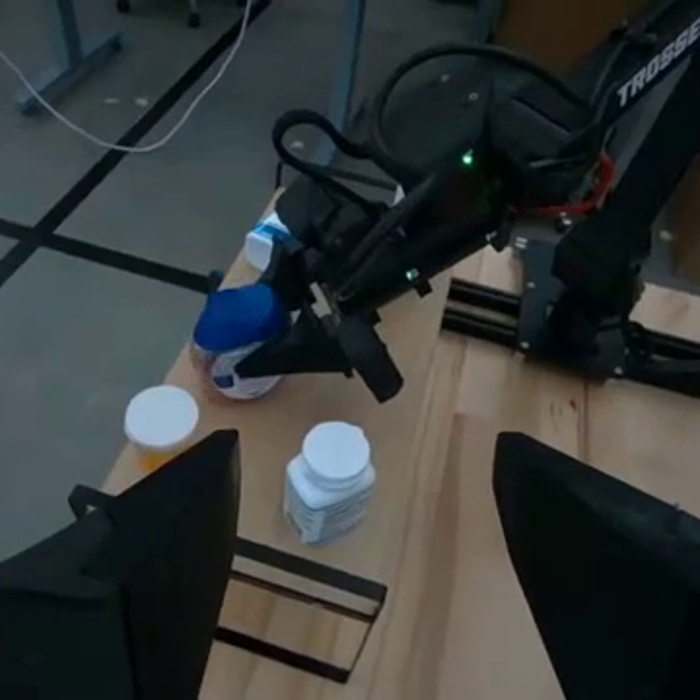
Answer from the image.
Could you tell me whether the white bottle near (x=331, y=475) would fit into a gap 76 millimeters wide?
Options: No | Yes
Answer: Yes
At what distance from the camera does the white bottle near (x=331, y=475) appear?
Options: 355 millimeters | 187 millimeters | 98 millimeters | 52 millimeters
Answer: 355 millimeters
